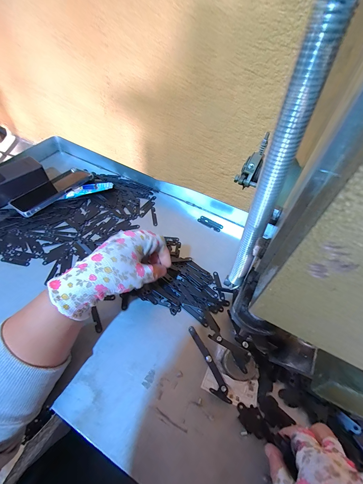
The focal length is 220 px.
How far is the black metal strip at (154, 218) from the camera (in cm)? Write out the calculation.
Endpoints: (152, 207), (155, 226)
Real span ≈ 4.0 cm
Span in the image = √((155 − 152)² + (226 − 207)²) = 19 px
Depth = focal length × real span ÷ span in the image = 220 × 4.0 ÷ 19 = 46.3 cm
